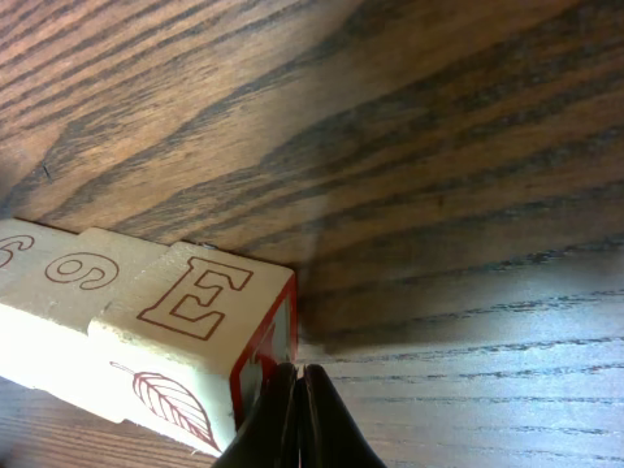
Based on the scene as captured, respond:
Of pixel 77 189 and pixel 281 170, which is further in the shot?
pixel 77 189

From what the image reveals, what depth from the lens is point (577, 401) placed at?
83mm

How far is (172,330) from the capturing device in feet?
0.245

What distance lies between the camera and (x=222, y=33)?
0.069 meters

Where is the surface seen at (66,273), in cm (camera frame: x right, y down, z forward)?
(-5.7, 0.9, 9.5)

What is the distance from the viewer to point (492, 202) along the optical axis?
6.9cm

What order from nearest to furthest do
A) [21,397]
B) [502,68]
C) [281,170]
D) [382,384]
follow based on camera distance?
[502,68]
[281,170]
[382,384]
[21,397]

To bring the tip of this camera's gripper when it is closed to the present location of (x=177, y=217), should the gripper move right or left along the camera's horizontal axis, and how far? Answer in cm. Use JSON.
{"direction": "left", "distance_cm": 2.7}

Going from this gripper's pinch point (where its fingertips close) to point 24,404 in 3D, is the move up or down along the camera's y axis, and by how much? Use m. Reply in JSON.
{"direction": "down", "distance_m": 0.048}

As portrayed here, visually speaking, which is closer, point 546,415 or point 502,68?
point 502,68

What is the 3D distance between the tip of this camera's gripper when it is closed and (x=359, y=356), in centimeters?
1.6

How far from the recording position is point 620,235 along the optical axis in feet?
0.211

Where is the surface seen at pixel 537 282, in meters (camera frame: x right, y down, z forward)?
(0.038, 0.008, 0.073)

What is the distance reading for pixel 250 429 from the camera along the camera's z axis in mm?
64

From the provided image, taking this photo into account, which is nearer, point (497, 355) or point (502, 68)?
point (502, 68)

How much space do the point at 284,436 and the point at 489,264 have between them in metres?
0.044

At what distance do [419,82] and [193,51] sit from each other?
0.129ft

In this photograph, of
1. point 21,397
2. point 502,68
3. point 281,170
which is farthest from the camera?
point 21,397

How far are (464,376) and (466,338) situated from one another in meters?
0.011

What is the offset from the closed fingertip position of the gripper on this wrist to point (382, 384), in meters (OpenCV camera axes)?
(0.020, 0.001, 0.005)

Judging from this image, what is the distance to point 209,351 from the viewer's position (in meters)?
0.071

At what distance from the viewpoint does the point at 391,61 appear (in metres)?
0.063

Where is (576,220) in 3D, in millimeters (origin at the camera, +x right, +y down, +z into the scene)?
(40, -2, 65)

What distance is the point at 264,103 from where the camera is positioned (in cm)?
7.4

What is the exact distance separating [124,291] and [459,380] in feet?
0.236

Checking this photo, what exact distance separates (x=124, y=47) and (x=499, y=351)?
0.303 ft
